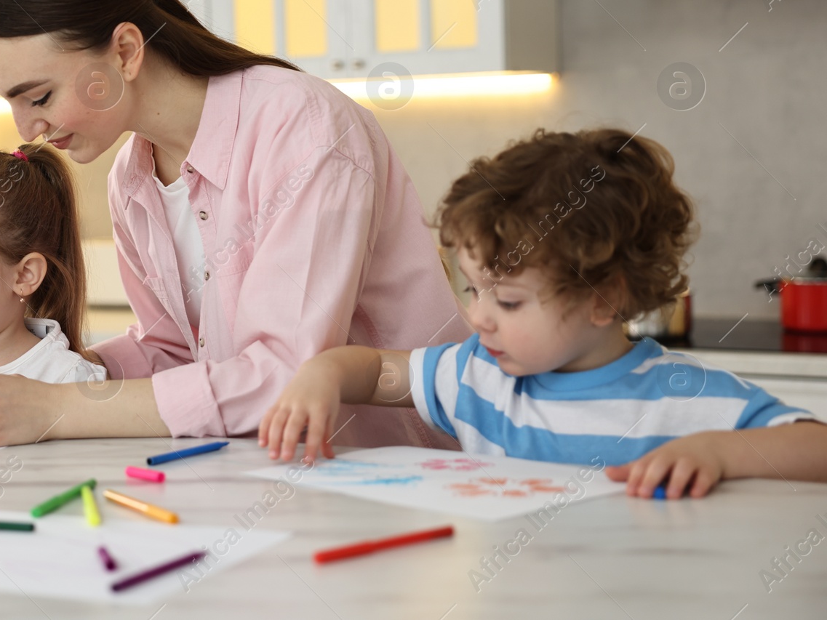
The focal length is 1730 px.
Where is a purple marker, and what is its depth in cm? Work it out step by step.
Pixel: (158, 570)
Edges: (111, 589), (206, 553)
Span in pixels = sqrt((206 - 111)**2 + (589 - 553)**2) = 102 px
Actual span ~ 7.1 cm
Depth = focal length * actual span / span in pixels = 1730 * 7.1 / 102 = 120.4 cm
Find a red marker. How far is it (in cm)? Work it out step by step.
Pixel: (380, 544)
Edges: (314, 559), (454, 530)
Span in pixels = sqrt((454 - 314)**2 + (559 - 530)**2) = 143 px
Actual span ~ 10.4 cm
Depth = focal length * actual span / span in pixels = 1730 * 10.4 / 143 = 125.8 cm
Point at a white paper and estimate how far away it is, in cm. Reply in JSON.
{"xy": [45, 559], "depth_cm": 126.1}
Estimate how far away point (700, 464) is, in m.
1.399
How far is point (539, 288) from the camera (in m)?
1.616
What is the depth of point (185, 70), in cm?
195.3
